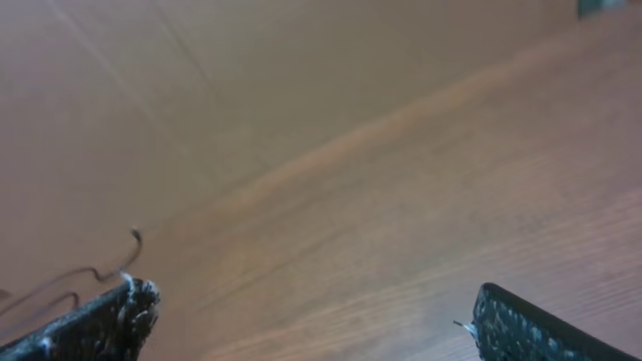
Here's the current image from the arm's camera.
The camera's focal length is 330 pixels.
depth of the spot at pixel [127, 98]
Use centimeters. 61 cm
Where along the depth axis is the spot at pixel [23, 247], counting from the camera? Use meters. 0.79 m
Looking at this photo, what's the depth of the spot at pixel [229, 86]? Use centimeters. 62 cm
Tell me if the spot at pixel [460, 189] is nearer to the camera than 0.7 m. Yes
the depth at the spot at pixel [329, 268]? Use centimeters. 45 cm
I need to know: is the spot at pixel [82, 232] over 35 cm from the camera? Yes
